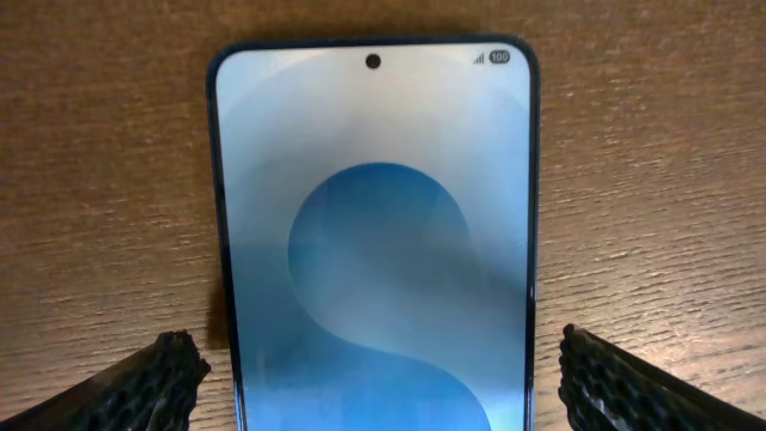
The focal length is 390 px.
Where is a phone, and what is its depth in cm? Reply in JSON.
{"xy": [374, 132], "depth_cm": 9.0}
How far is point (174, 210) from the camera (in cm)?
9.9
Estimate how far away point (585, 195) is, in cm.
10.3
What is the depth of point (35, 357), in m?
0.10
